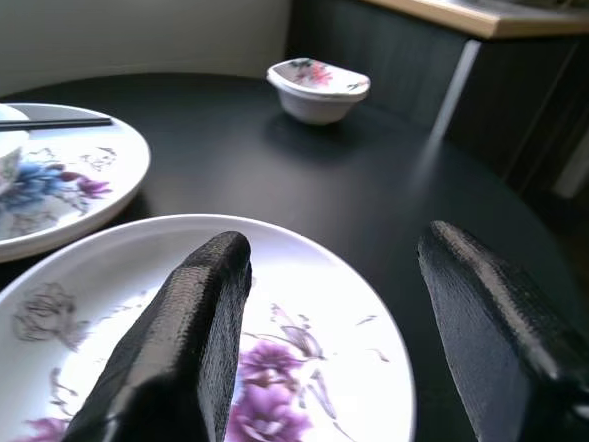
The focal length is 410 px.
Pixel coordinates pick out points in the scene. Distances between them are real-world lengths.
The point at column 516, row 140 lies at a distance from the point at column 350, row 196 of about 697 mm.
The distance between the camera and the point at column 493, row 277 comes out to 72 mm.
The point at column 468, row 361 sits 77 mm from the camera.
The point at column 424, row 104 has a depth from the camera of 646 mm.
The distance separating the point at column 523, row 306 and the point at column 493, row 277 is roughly 8 mm.
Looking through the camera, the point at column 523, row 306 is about 64 mm away.
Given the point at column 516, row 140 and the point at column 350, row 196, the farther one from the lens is the point at column 516, row 140.
